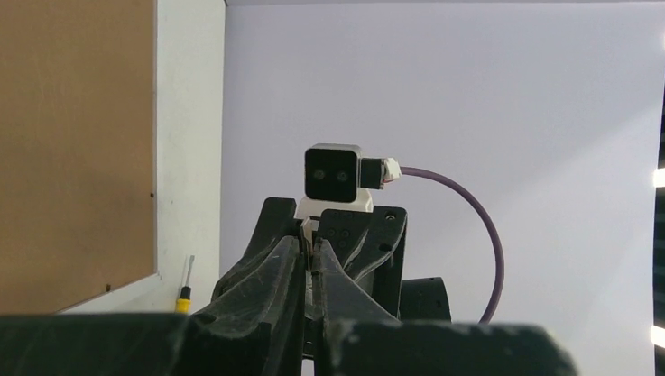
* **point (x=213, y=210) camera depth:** 710 millimeters.
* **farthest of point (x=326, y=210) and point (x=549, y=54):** Point (x=549, y=54).
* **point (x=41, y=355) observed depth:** 30 millimeters.
